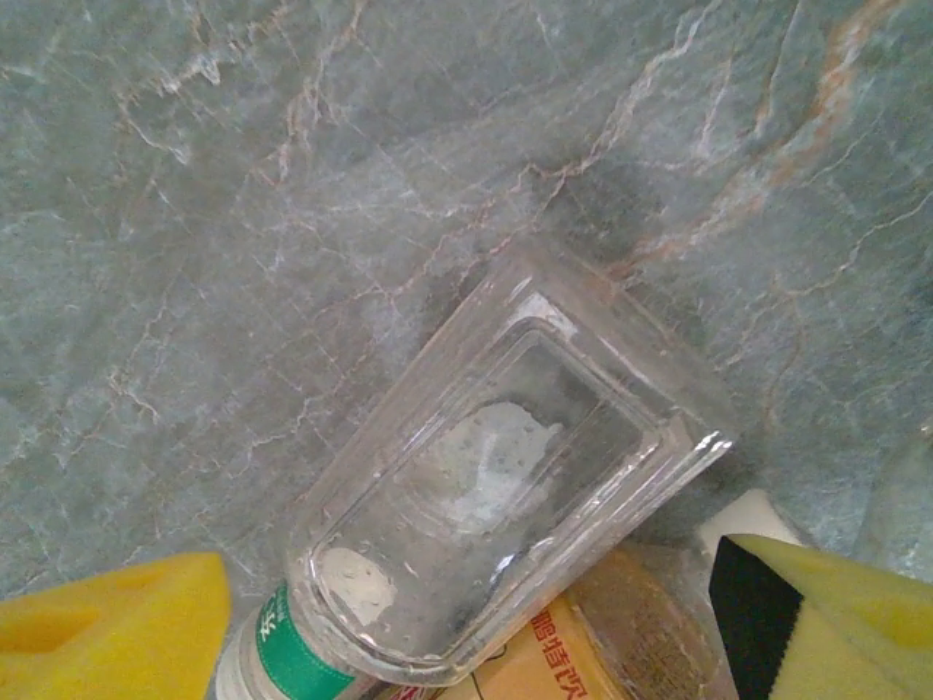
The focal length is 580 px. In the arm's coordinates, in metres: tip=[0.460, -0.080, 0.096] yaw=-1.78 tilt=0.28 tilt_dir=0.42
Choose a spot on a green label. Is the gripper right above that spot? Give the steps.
Green label: at (296, 655)
Going straight down, the gripper lands at: (489, 485)
Gap right in the image ≈ -0.052 m
Gap up in the image ≈ -0.056 m
Image right, in the arm's axes = (cos(yaw), sin(yaw)) = (cos(-1.78), sin(-1.78)) = (-0.208, -0.978)
Image up, in the arm's axes = (-sin(yaw), cos(yaw)) = (0.978, -0.208)
Move = gap right × image right + gap up × image up = -0.052 × (-0.208, -0.978) + (-0.056) × (0.978, -0.208) = (-0.044, 0.063) m
Goal = tip + move = (0.460, -0.080) + (-0.044, 0.063) = (0.416, -0.017) m
Distance to move = √((-0.044)² + 0.063²) = 0.077 m
Lined up (within 0.02 m)? 0.077 ≥ 0.02, so no
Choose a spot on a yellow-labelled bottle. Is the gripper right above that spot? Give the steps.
Yellow-labelled bottle: at (583, 642)
Going straight down, the gripper lands at: (489, 485)
Gap right in the image ≈ 0.021 m
Gap up in the image ≈ -0.036 m
Image right, in the arm's axes = (cos(yaw), sin(yaw)) = (cos(-1.78), sin(-1.78)) = (-0.208, -0.978)
Image up, in the arm's axes = (-sin(yaw), cos(yaw)) = (0.978, -0.208)
Move = gap right × image right + gap up × image up = 0.021 × (-0.208, -0.978) + (-0.036) × (0.978, -0.208) = (-0.040, -0.013) m
Goal = tip + move = (0.460, -0.080) + (-0.040, -0.013) = (0.420, -0.093) m
Distance to move = √((-0.040)² + (-0.013)²) = 0.042 m
Lined up (within 0.02 m)? 0.042 ≥ 0.02, so no
